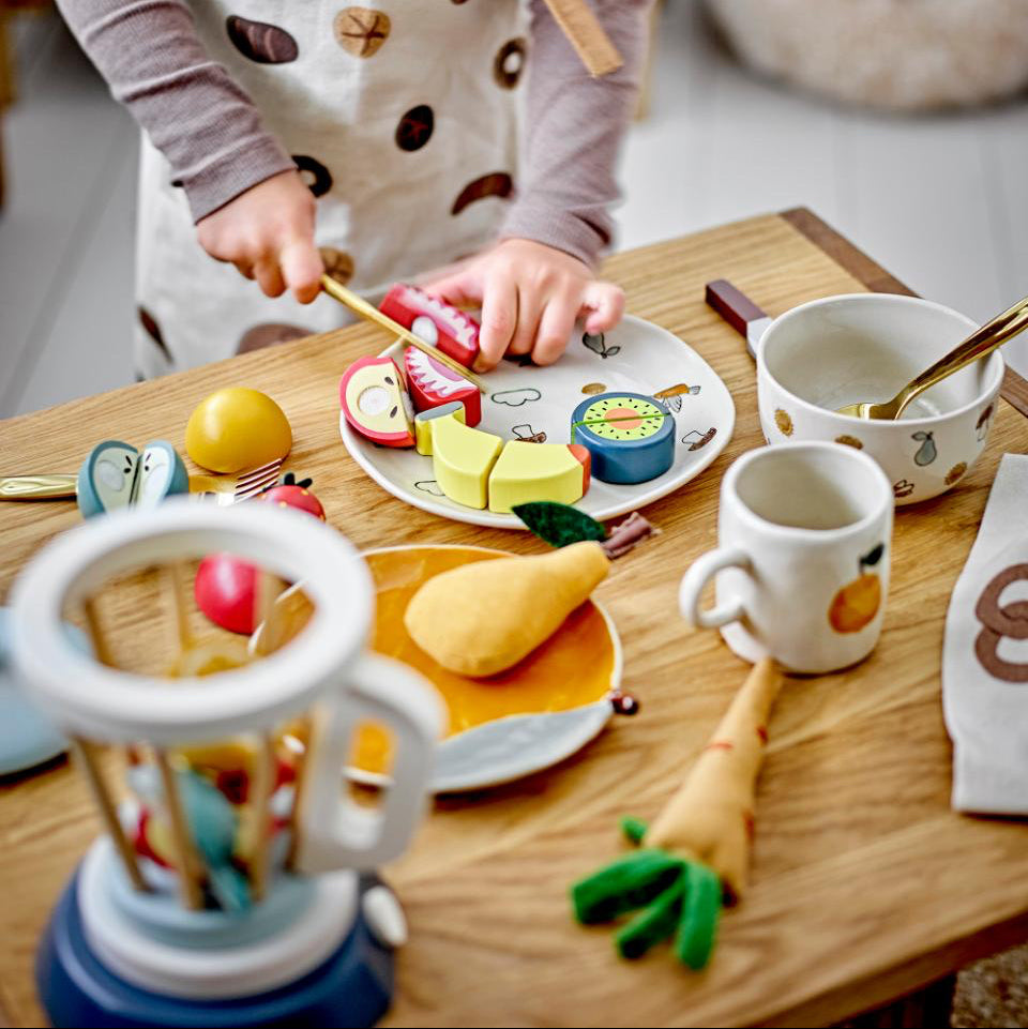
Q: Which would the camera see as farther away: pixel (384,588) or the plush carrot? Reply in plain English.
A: Pixel (384,588), by depth.
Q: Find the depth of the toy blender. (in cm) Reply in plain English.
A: Roughly 71.9 cm from the viewpoint.
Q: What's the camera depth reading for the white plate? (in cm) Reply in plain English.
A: Roughly 98.7 cm.
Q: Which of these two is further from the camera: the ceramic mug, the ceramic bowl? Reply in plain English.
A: The ceramic bowl is deeper.
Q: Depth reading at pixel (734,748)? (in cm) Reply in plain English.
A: 77.4 cm or so.
